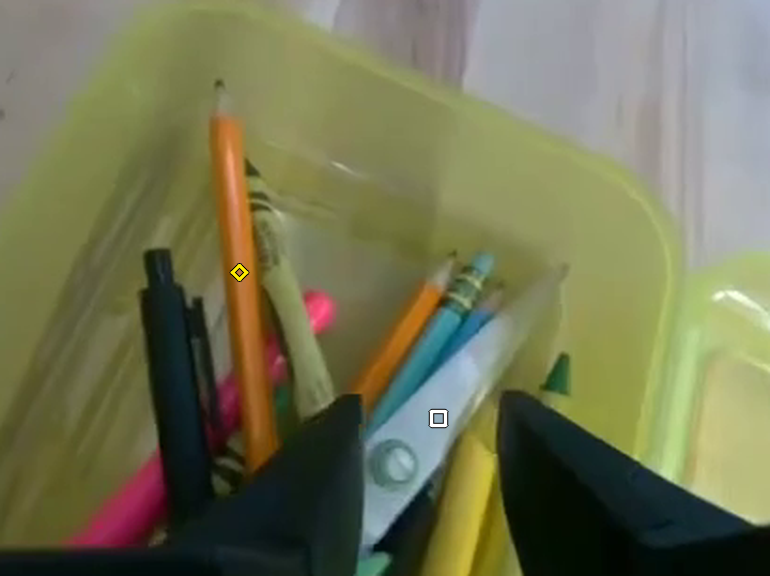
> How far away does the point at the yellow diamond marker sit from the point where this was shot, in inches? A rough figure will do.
5 inches
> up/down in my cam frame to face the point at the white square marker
down
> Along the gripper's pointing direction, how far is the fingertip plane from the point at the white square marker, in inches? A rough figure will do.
1 inch
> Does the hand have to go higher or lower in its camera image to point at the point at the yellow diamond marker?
up
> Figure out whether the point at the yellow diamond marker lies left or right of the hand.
left
